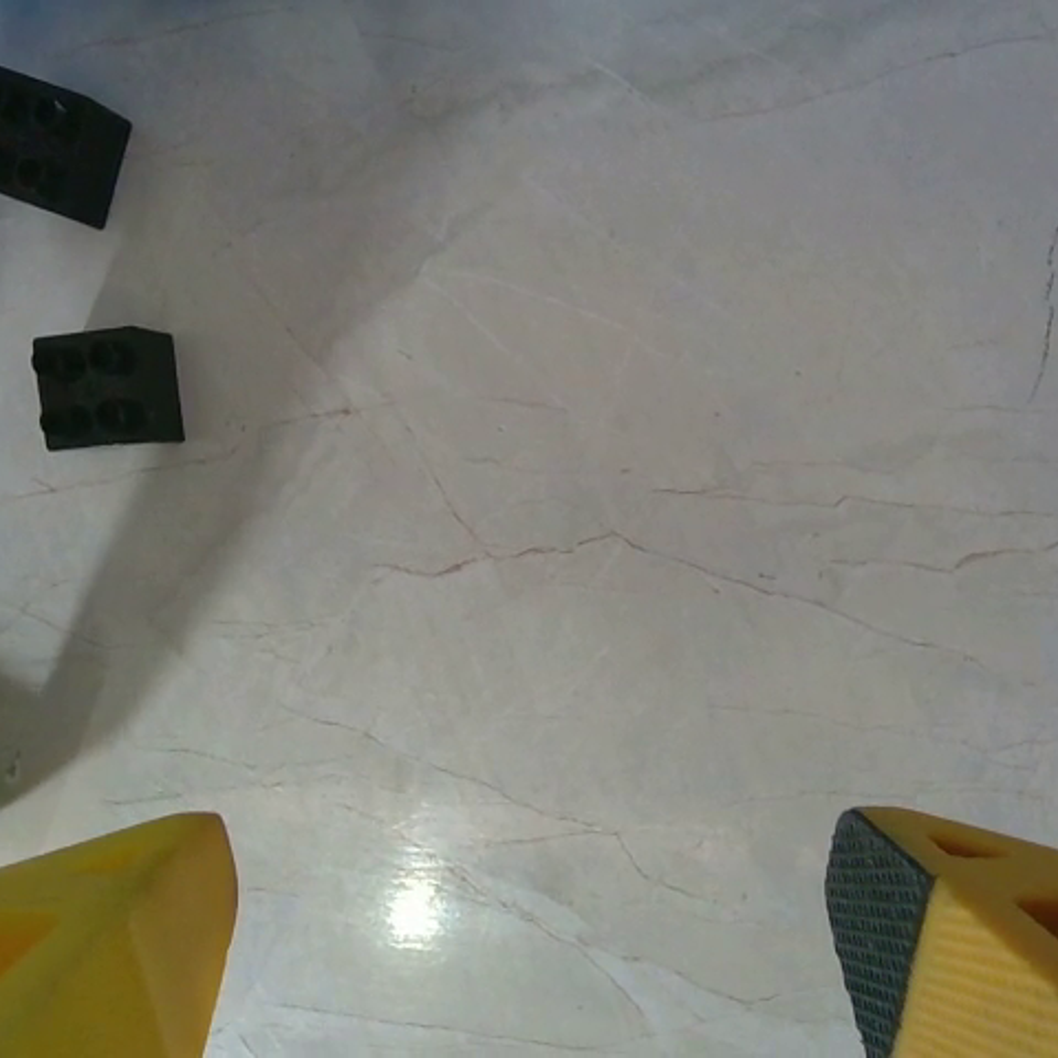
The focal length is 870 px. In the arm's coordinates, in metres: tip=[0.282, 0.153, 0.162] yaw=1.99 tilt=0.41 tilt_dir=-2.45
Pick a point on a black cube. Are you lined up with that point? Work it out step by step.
Black cube: at (111, 391)
Going straight down, the gripper lands at: (594, 621)
Gap right in the image ≈ -0.128 m
Gap up in the image ≈ 0.066 m
Image right, in the arm's axes = (cos(yaw), sin(yaw)) = (cos(1.99), sin(1.99)) = (-0.407, 0.913)
Image up, in the arm's axes = (-sin(yaw), cos(yaw)) = (-0.913, -0.407)
Move = gap right * image right + gap up * image up = -0.128 * (-0.407, 0.913) + 0.066 * (-0.913, -0.407) = (-0.008, -0.144) m
Target = tip + move = (0.282, 0.153) + (-0.008, -0.144) = (0.274, 0.009) m
Distance to move = sqrt((-0.008)^2 + (-0.144)^2) = 0.144 m
Lined up (within 0.02 m)? 0.144 >= 0.02, so no
